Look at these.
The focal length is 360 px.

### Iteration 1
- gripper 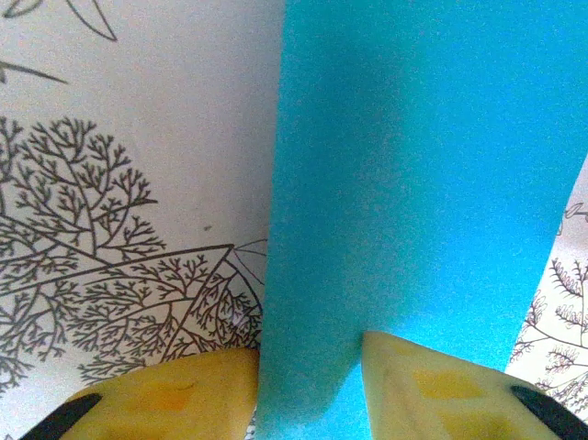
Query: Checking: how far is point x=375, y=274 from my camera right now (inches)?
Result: approximately 3.4 inches
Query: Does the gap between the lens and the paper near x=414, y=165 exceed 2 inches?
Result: yes

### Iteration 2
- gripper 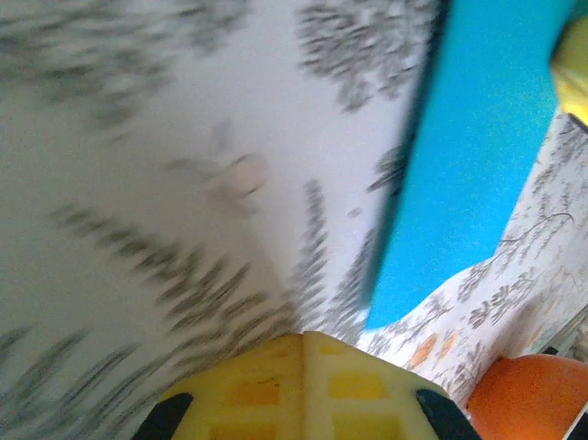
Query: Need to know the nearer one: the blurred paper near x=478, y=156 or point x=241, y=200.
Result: point x=241, y=200
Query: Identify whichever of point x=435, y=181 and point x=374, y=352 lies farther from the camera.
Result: point x=374, y=352

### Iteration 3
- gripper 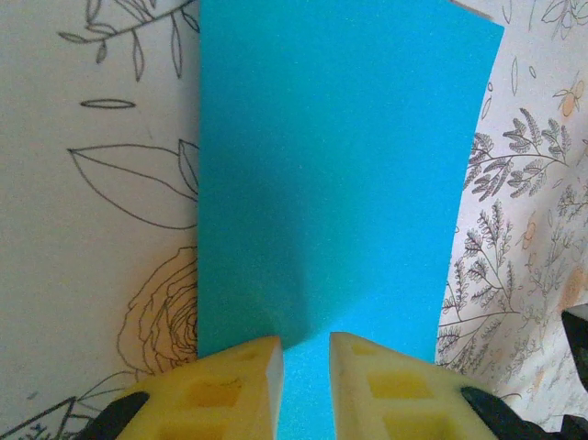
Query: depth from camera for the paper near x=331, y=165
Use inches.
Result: approximately 3.5 inches
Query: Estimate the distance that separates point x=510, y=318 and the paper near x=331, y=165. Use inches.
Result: approximately 6.2 inches
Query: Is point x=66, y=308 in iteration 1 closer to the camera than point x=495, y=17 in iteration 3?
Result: yes

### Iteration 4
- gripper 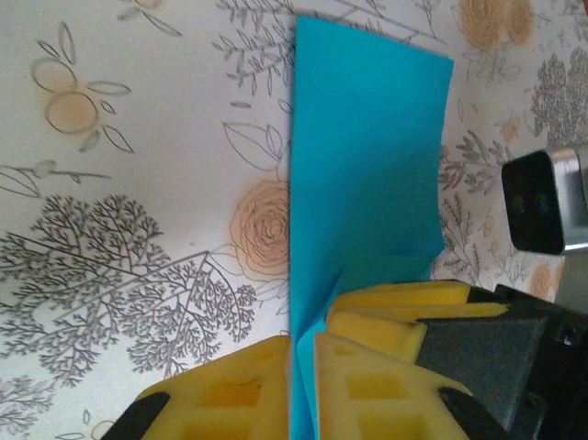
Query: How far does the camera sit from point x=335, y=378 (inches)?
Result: approximately 2.7 inches
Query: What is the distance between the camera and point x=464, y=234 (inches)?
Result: approximately 8.6 inches
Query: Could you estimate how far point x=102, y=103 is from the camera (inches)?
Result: approximately 4.1 inches
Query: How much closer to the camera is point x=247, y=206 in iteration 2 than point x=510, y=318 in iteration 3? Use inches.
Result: 4.7 inches

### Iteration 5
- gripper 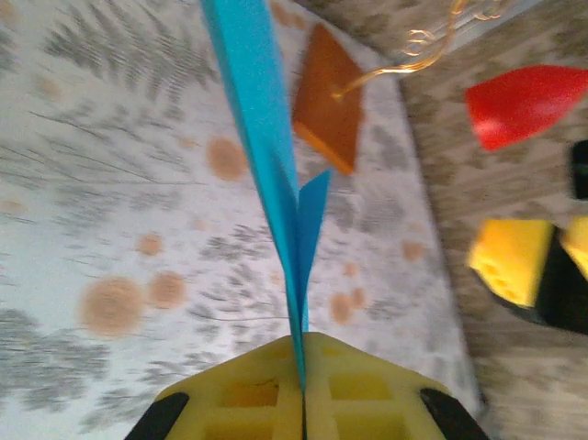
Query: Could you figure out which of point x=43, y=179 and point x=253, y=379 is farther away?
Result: point x=43, y=179
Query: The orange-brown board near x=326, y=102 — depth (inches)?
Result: approximately 19.5 inches

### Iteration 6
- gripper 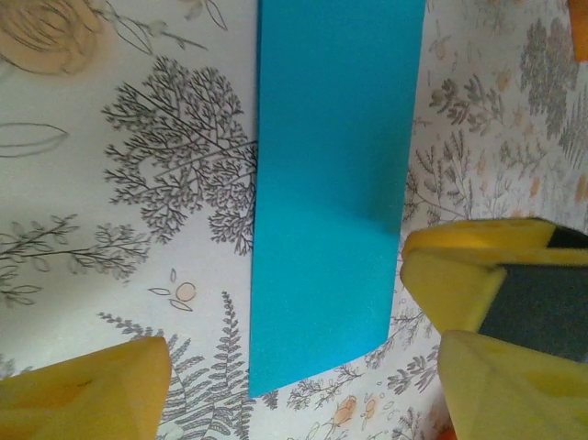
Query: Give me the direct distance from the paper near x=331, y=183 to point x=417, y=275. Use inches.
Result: approximately 2.2 inches
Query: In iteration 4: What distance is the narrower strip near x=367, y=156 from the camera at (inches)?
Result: approximately 6.5 inches
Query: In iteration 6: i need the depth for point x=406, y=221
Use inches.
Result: approximately 8.4 inches
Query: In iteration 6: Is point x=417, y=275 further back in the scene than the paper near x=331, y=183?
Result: no
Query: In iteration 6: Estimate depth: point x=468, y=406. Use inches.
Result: approximately 3.0 inches
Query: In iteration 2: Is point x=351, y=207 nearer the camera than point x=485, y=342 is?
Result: yes
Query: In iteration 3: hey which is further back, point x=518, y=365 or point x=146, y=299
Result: point x=518, y=365
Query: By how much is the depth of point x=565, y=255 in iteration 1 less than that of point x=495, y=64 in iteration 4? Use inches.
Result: 4.0 inches
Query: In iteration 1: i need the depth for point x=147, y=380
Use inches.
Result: approximately 2.8 inches
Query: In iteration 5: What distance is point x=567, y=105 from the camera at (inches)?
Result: approximately 14.8 inches
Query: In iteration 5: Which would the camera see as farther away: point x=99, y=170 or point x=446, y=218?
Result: point x=446, y=218
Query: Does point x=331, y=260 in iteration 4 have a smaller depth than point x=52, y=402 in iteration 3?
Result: no
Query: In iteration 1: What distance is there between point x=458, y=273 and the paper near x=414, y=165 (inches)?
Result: approximately 1.4 inches
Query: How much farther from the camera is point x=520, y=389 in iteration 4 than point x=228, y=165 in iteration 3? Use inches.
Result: 1.5 inches
